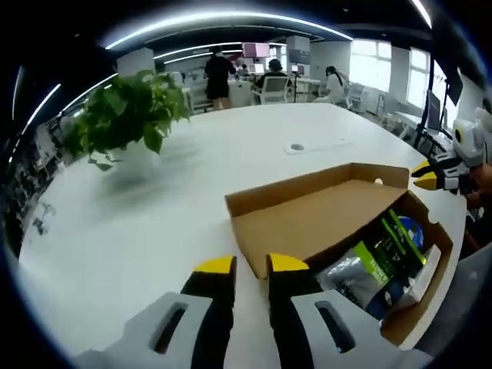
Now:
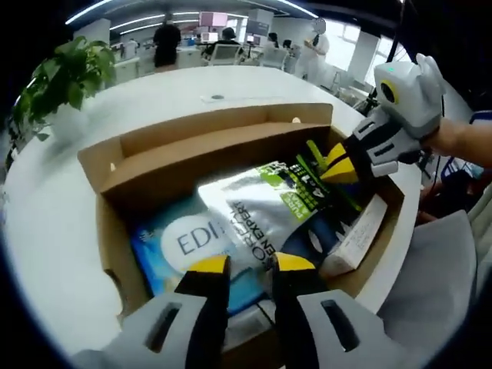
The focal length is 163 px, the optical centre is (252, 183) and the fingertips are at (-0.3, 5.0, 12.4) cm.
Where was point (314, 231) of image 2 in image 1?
[389, 291]
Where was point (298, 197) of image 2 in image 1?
[381, 268]
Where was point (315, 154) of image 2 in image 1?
[396, 221]
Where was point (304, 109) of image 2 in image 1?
[385, 171]
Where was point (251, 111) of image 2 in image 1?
[339, 170]
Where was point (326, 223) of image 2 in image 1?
[398, 282]
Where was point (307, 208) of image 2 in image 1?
[386, 276]
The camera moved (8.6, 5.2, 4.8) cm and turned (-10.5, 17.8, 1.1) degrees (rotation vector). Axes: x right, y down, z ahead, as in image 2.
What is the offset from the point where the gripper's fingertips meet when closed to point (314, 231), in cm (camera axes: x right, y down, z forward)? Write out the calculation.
Same point in image 1: (389, 291)
Lens distortion: too large to triangulate
Depth ≈ 14.1 cm
Right of the camera ≈ 5.9 cm
Down from the camera ≈ 4.6 cm
Offset = (right, down, depth) - fingertips = (5.9, 4.6, 14.1) - (-0.3, 5.0, 12.4) = (6.2, -0.4, 1.7) cm
Would the fingertips close on that exact spot? no
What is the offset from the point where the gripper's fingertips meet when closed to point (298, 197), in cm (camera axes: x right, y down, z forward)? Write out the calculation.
Same point in image 1: (381, 268)
Lens distortion: too large to triangulate
Depth ≈ 15.8 cm
Right of the camera ≈ 4.7 cm
Down from the camera ≈ 1.4 cm
Offset = (right, down, depth) - fingertips = (4.7, 1.4, 15.8) - (-0.3, 5.0, 12.4) = (5.0, -3.6, 3.4) cm
Would the fingertips close on that exact spot? no
